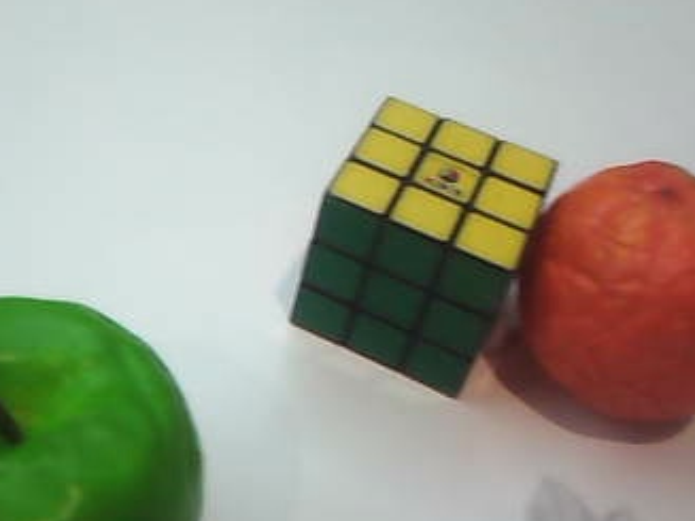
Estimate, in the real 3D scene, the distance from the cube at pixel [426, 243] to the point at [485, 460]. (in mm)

Best guess: 69 mm.

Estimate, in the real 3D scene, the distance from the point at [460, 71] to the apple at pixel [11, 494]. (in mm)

Best guess: 311 mm.

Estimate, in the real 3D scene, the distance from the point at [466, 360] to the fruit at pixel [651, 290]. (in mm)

Best guess: 55 mm.

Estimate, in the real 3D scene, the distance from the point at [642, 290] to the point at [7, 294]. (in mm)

Best guess: 186 mm.

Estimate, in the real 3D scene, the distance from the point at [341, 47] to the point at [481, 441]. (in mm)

Best guess: 202 mm.

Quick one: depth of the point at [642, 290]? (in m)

0.270 m, roughly.

